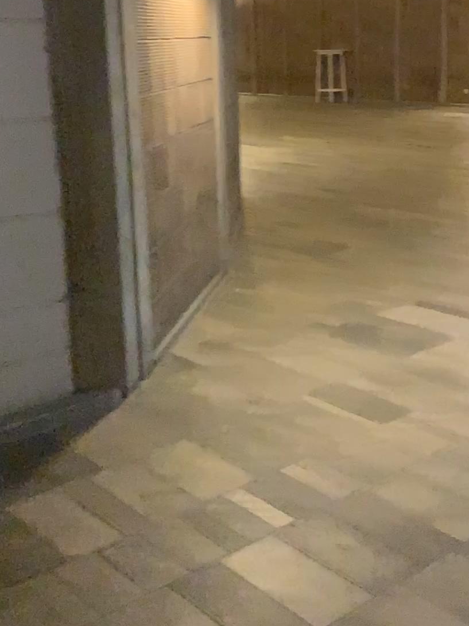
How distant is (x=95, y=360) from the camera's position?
4.13 meters

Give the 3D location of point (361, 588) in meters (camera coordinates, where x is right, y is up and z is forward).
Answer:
(0.37, -0.79, 2.73)

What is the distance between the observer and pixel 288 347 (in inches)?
184

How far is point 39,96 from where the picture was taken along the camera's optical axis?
12.4 ft

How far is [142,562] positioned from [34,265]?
1529mm

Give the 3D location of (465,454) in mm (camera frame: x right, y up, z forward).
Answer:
(867, -530, 3481)

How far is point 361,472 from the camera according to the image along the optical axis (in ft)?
11.1

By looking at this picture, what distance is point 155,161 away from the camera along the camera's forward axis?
14.8 feet

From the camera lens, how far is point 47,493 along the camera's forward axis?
3331 mm

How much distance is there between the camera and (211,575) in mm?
2823

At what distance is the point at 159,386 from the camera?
4.27 meters

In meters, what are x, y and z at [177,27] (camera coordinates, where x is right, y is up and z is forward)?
(-0.30, 1.47, 4.63)

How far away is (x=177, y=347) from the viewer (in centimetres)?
473
